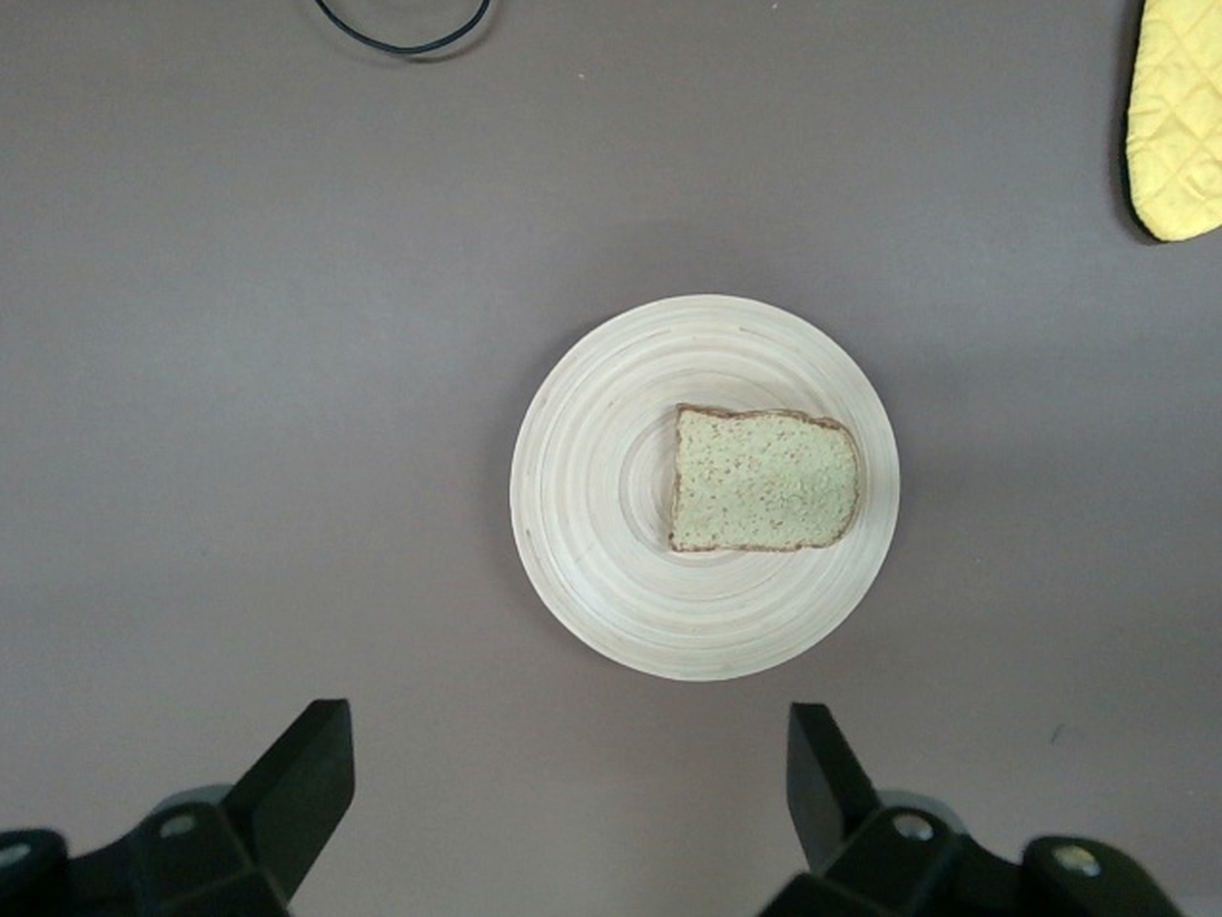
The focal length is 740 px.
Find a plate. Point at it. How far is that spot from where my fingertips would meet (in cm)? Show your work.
Where the fingertips would meet: at (570, 746), depth ≈ 16.4 cm
Plate: at (711, 616), depth ≈ 60.4 cm
Ahead = object depth - fingertip depth = 60.4 - 16.4 = 44.0 cm
Right of the fingertips ≈ 8.7 cm
Down from the fingertips ≈ 5.9 cm
Distance = √(ahead² + right² + down²) = √(44.0² + 8.7² + 5.9²) = 45.2 cm
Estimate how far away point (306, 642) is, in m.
0.624
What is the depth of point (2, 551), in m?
0.607
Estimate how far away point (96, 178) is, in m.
0.567
